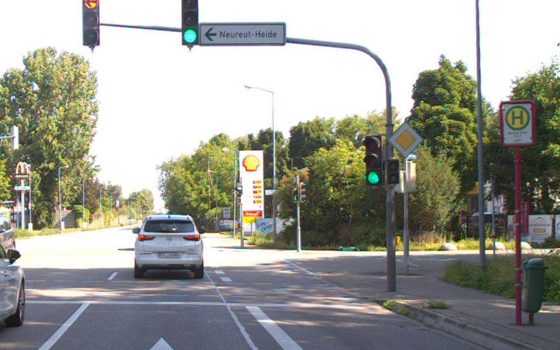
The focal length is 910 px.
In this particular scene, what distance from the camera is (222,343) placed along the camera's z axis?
11.3m

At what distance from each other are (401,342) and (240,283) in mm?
10186

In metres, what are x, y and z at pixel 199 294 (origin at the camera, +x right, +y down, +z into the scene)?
(-1.65, 2.34, 18.68)

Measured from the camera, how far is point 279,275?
2542 centimetres

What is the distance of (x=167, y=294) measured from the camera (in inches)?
717

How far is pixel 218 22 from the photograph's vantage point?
21.0 metres

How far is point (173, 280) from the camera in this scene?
2247cm

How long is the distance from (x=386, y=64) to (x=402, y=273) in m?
7.48

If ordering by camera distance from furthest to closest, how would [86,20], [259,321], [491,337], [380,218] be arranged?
[380,218]
[86,20]
[259,321]
[491,337]

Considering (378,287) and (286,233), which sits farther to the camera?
(286,233)

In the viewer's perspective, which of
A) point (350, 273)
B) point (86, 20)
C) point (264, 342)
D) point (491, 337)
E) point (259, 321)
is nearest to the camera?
point (264, 342)

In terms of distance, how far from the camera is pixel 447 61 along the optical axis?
5508 centimetres

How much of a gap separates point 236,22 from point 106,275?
7.57 meters

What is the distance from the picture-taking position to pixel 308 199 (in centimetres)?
4900

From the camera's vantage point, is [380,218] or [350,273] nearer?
[350,273]

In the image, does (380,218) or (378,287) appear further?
(380,218)

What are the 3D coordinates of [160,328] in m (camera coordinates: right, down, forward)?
(-1.68, 2.05, 12.69)

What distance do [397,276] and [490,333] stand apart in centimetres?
1326

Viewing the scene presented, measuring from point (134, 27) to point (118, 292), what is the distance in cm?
595

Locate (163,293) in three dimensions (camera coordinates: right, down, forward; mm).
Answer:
(-2388, 2322, 18569)

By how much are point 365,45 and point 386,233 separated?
25.7 metres

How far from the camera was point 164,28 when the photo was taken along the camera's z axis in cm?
2090

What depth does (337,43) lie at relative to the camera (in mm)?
21342
